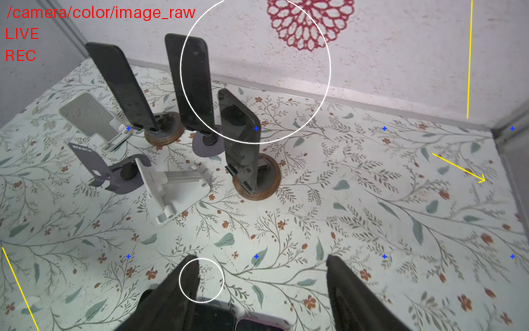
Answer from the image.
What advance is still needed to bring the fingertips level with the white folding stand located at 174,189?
Roughly 9 inches

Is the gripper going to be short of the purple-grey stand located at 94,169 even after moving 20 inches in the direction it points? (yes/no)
No

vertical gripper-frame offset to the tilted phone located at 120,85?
Up by 2 inches

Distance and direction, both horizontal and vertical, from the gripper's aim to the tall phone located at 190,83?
Left by 4 inches, then up by 2 inches

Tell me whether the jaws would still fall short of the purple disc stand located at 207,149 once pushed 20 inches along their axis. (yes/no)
No

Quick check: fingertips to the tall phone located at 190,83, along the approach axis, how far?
Roughly 10 inches

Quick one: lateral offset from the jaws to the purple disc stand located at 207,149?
Left by 5 inches

